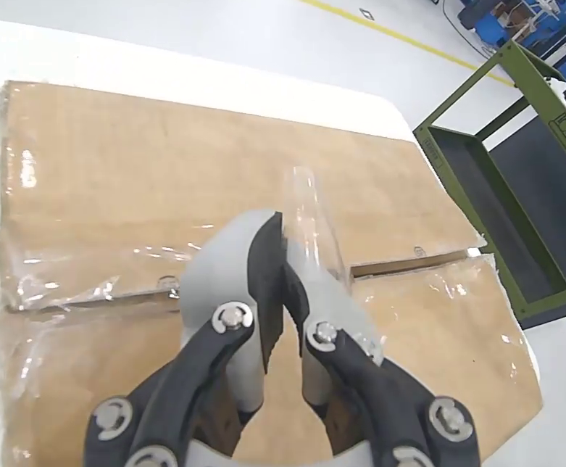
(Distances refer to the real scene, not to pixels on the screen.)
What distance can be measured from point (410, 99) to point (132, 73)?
2408mm

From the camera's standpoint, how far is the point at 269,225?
111 millimetres

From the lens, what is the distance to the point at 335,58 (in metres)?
2.190

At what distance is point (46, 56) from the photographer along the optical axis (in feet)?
1.220

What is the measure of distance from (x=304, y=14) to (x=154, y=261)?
2593mm

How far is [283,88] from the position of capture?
0.530 m

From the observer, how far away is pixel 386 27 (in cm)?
297.2

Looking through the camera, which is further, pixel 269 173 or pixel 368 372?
pixel 269 173

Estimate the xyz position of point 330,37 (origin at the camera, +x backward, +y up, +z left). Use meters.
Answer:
(-2.314, 1.306, -0.319)

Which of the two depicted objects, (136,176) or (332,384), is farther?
(136,176)

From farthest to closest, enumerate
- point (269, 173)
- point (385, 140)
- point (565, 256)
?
point (565, 256) > point (385, 140) > point (269, 173)

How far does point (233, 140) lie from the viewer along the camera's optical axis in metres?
0.217

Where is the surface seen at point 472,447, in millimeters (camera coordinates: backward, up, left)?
(-66, -43, -38)

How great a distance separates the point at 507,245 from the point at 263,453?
113.4cm

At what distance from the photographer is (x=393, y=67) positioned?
2.599m

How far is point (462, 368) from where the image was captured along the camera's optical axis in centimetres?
20.7

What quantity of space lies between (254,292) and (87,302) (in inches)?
3.12

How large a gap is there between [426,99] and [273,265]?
287.3 centimetres

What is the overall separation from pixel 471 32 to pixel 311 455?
561.0cm

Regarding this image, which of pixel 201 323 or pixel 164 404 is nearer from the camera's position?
pixel 164 404

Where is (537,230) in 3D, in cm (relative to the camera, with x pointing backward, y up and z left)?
(-118.4, 1.2, -89.0)

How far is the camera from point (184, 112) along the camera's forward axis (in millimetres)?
209

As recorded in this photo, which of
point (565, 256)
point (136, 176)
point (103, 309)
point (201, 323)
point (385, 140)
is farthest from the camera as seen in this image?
point (565, 256)
